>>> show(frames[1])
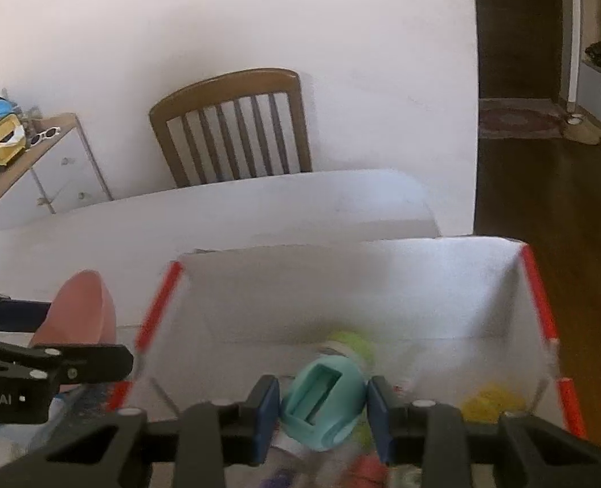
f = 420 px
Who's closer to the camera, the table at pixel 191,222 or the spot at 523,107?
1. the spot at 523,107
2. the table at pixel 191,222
2.

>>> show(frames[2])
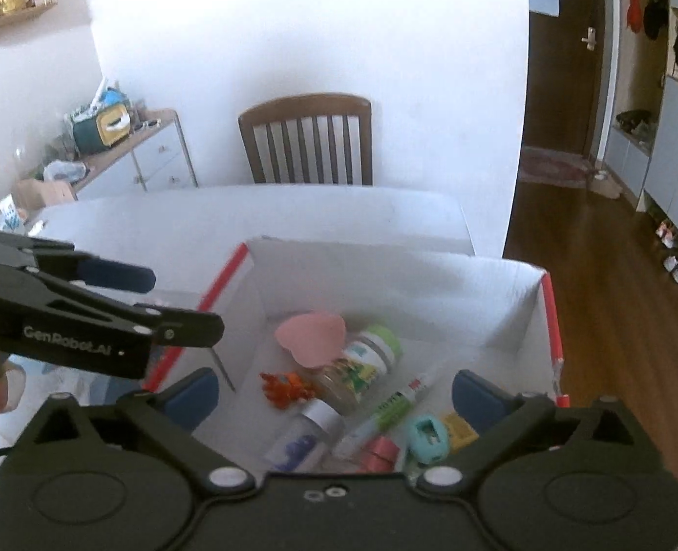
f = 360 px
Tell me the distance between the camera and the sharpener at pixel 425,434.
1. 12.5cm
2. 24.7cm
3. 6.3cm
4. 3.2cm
2.

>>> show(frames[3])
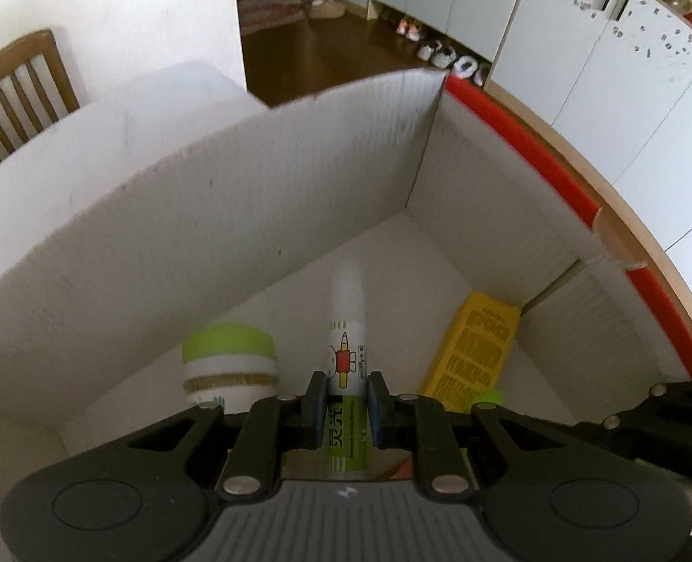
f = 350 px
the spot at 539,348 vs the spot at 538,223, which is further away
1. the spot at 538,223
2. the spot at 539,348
2.

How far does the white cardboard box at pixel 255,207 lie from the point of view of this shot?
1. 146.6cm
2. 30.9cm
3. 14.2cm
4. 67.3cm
3.

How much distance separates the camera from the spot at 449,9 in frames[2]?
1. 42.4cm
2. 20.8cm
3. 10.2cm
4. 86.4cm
4.

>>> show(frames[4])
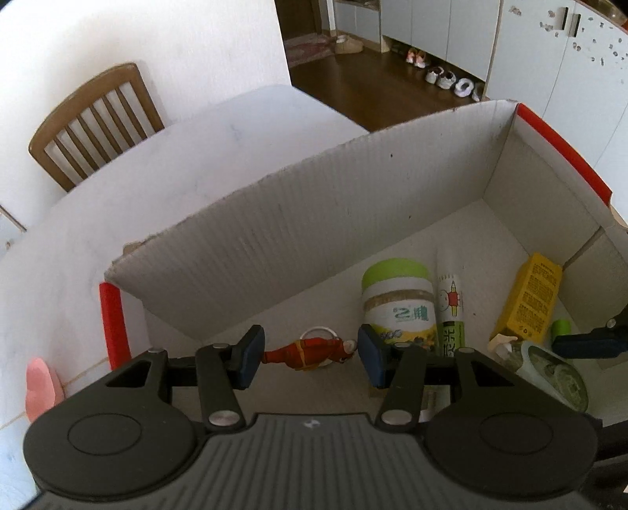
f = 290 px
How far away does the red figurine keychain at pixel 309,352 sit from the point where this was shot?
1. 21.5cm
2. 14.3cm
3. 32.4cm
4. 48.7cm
2.

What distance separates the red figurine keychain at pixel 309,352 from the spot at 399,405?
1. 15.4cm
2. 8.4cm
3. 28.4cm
2.

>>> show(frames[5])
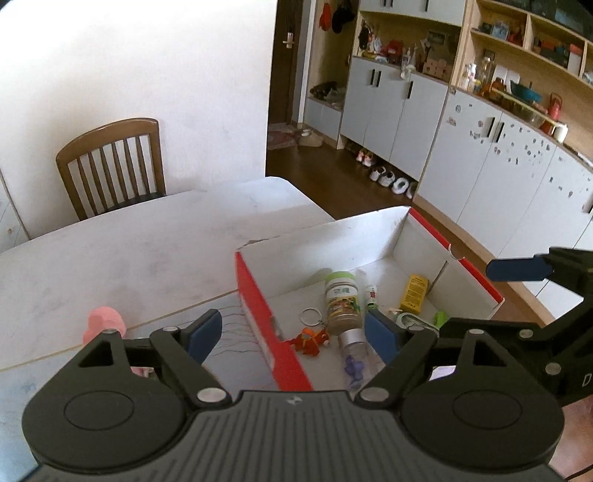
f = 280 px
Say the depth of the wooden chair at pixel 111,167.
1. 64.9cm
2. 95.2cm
2.

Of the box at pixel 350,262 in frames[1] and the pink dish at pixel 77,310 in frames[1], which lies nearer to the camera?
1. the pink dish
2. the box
1.

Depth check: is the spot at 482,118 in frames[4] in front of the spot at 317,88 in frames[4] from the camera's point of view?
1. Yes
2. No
1.

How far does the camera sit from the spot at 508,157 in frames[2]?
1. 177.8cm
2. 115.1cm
2.

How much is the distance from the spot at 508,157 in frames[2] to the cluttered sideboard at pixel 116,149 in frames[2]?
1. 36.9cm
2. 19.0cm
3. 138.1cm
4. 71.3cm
3.

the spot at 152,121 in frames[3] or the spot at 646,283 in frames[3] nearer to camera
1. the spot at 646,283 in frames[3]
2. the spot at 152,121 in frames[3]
1.

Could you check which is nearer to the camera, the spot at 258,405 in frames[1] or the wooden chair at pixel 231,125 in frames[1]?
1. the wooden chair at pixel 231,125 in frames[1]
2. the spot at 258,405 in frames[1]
2.

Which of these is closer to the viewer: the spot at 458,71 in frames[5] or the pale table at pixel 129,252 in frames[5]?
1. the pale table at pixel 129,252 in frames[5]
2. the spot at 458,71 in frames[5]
1.

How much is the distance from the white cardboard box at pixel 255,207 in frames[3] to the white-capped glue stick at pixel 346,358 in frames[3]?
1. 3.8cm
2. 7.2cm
2.

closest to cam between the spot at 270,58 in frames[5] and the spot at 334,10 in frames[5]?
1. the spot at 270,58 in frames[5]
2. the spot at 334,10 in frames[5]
1.

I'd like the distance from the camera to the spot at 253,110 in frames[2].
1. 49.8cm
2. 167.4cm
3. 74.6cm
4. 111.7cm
4.

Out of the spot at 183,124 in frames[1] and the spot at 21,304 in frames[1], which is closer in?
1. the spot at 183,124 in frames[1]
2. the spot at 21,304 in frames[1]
2.

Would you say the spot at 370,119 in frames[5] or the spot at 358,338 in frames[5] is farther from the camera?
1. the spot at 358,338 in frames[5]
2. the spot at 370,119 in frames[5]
2.

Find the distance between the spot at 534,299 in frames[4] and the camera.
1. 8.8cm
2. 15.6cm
2.

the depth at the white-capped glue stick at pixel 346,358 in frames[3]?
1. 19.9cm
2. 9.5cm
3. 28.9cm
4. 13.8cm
4.

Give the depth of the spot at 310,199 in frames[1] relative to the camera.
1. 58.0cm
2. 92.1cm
1.

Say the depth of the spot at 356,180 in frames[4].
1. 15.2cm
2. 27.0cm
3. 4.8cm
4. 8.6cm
1.

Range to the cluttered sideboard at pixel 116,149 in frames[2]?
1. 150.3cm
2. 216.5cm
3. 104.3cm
3.

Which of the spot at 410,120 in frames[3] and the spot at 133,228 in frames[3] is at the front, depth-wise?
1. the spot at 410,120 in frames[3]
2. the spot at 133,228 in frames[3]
2.

